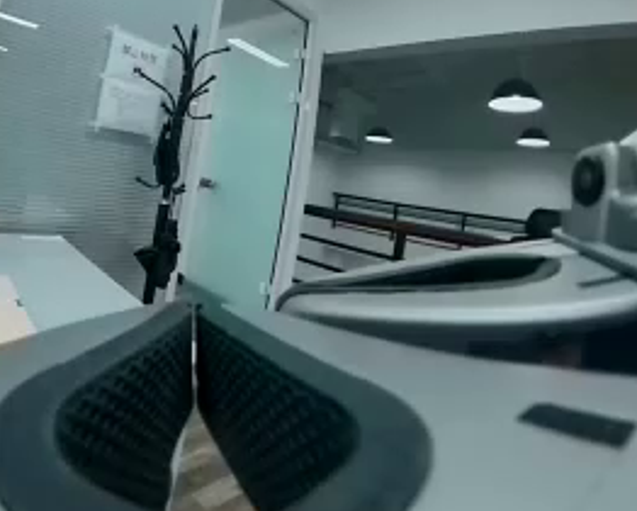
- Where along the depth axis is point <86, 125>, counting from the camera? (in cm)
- about 121.0 centimetres
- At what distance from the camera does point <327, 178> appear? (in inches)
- about 266.9 inches
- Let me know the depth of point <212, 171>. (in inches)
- about 81.4 inches
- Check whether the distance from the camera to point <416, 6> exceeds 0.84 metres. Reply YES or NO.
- YES
